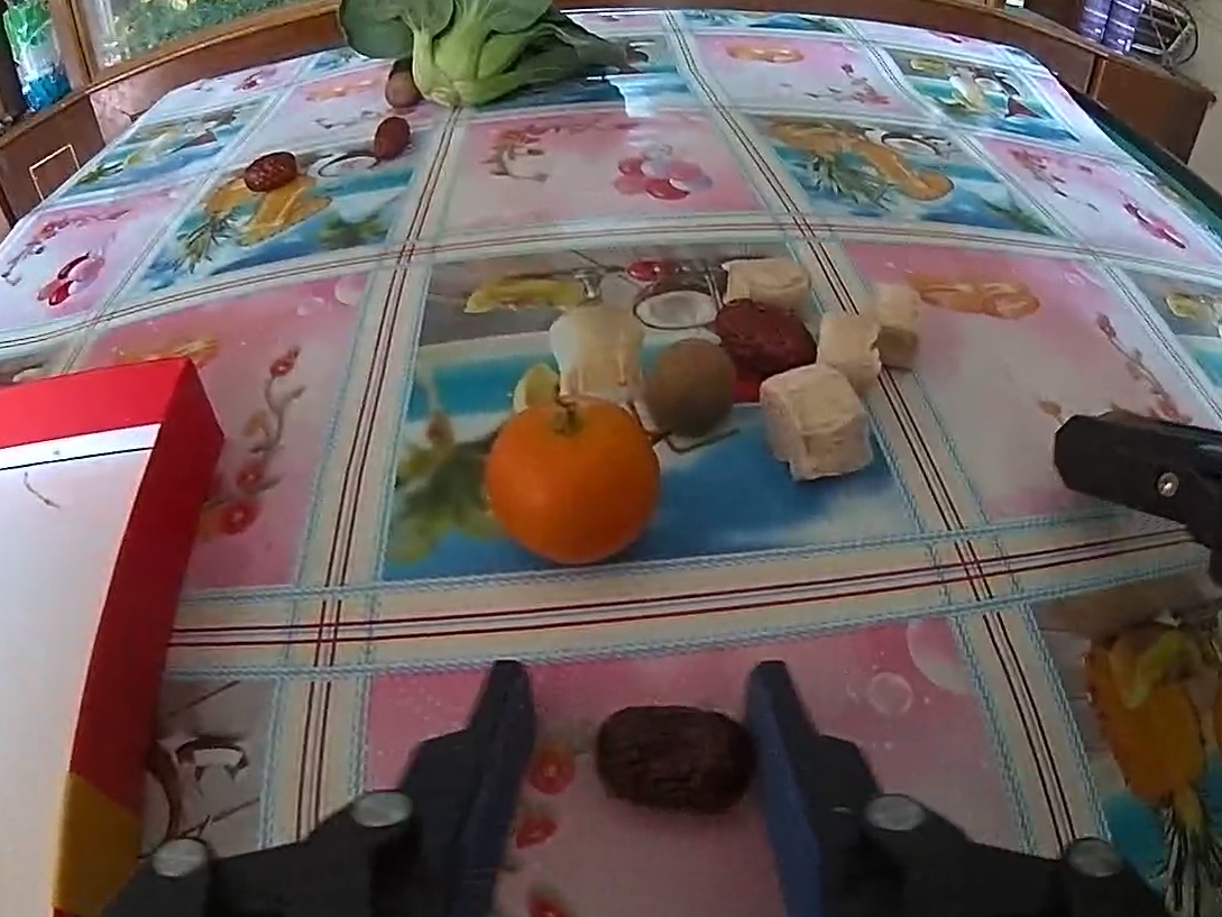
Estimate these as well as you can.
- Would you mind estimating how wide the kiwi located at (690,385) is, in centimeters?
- 2.2 cm
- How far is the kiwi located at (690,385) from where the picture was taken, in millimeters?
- 162 mm
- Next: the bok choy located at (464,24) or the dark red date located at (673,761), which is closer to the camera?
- the dark red date
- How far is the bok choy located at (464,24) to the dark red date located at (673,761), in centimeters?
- 36.9 cm
